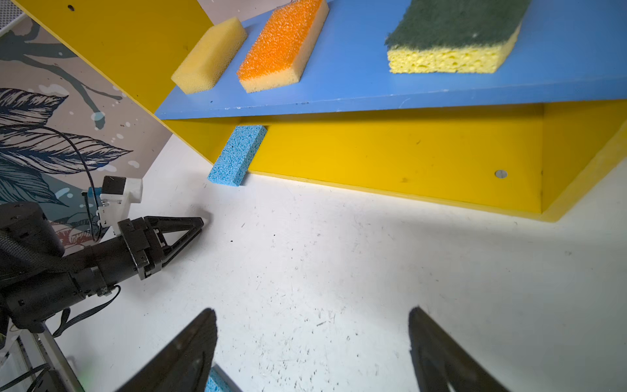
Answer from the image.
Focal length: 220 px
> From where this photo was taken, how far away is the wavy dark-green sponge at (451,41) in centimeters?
12.5cm.
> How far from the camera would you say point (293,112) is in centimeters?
20.8cm.
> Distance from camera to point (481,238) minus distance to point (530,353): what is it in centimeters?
4.7cm.
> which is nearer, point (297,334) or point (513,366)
Point (513,366).
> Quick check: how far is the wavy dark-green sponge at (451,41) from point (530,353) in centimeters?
21.8cm.
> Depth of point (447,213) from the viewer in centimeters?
23.8cm.
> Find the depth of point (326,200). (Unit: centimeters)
31.2cm.
